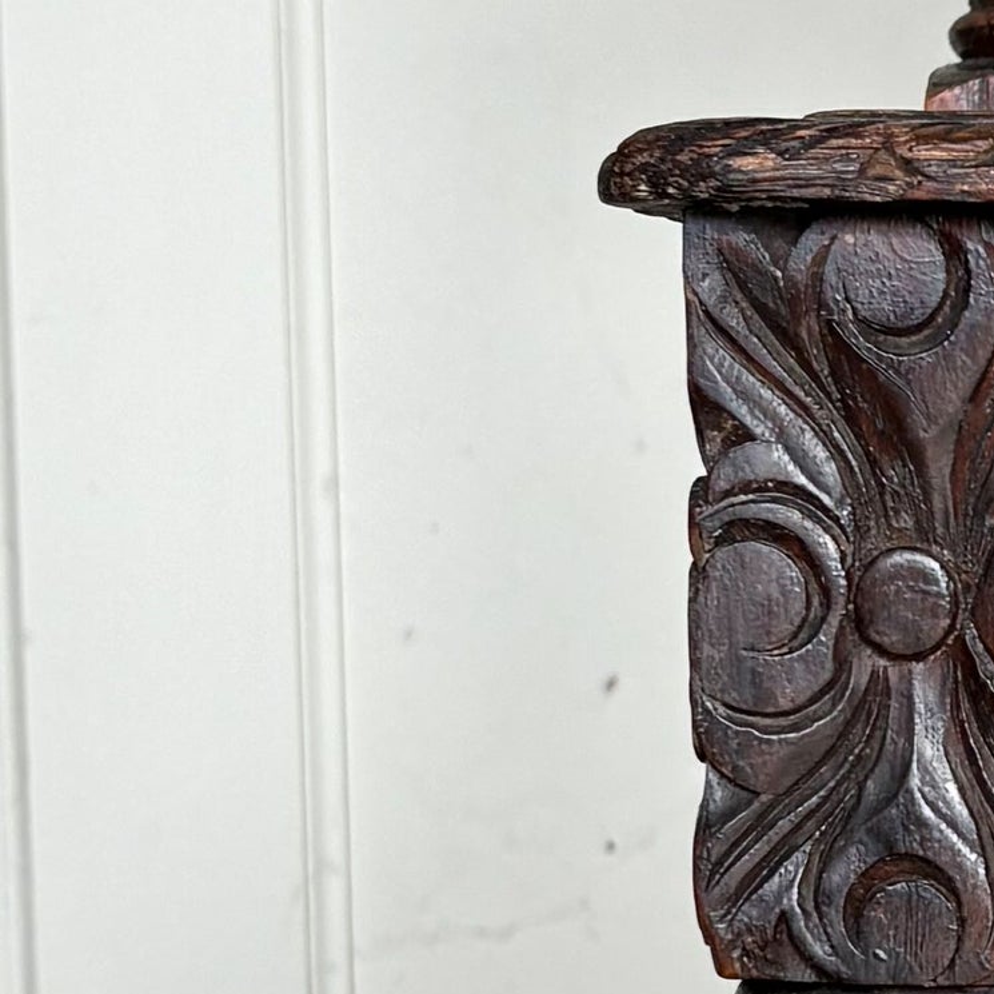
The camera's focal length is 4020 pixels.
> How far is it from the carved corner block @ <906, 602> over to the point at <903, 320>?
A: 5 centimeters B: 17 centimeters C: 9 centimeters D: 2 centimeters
A
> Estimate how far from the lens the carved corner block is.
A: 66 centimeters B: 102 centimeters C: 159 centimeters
A
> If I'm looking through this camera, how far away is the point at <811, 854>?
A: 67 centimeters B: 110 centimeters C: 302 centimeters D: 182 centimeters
A
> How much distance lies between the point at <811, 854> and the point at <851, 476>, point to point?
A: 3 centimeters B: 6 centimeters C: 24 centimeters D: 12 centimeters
B
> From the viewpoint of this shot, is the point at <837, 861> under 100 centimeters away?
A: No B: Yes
B
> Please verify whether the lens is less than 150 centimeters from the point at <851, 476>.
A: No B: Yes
B
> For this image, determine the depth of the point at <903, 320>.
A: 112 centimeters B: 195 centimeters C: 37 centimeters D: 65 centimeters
D
